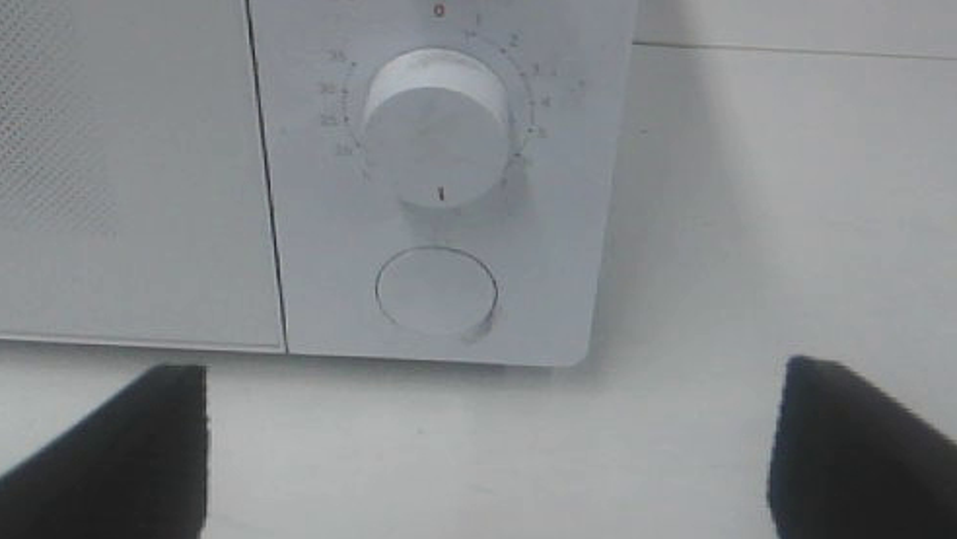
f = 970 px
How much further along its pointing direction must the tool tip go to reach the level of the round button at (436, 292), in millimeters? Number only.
148
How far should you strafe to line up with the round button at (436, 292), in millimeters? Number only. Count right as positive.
-13
